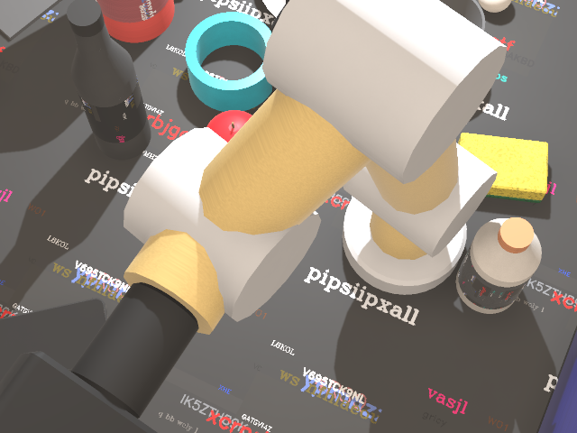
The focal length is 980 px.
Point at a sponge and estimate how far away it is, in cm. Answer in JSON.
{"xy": [512, 165], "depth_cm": 102.3}
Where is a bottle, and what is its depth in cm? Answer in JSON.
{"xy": [499, 264], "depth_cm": 89.2}
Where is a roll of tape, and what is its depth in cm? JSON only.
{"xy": [220, 37], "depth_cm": 109.3}
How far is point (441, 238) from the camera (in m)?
0.848
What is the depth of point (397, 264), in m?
0.971
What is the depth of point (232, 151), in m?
0.625
